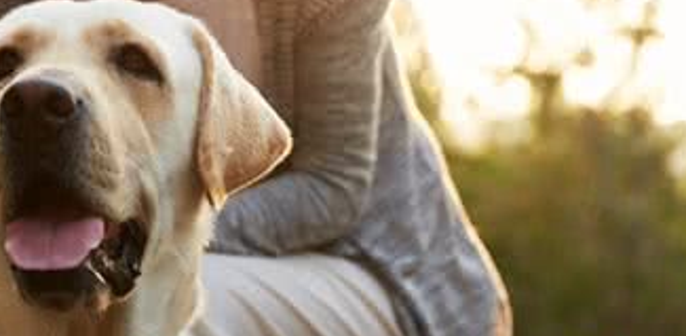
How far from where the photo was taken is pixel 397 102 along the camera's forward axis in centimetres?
384

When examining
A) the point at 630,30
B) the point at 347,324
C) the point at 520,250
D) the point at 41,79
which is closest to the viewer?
the point at 41,79

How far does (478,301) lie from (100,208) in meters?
1.69

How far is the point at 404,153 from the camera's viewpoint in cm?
382

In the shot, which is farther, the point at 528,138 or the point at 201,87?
the point at 528,138

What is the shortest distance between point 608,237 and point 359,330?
21401 mm

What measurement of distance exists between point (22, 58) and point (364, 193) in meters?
1.28

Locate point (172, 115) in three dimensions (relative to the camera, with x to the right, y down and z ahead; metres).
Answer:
(-0.29, -0.09, 2.58)

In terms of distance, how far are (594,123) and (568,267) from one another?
226cm

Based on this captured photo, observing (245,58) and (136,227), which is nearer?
(136,227)

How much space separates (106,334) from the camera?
104 inches

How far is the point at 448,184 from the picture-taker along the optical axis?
398 centimetres

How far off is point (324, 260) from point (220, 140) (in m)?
1.07

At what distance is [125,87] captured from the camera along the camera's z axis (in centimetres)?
252

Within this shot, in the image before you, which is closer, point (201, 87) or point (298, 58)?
point (201, 87)

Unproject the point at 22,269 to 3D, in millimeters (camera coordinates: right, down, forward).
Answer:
(-512, 162, 2392)

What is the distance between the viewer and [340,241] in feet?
12.3

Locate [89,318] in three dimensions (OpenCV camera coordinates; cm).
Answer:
(-44, 26, 261)

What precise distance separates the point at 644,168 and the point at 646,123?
1.31 meters

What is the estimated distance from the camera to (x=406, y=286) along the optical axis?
371cm

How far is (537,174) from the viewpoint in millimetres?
24169

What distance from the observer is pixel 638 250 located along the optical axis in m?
24.6

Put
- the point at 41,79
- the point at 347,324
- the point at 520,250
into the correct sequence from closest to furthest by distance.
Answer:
the point at 41,79 < the point at 347,324 < the point at 520,250
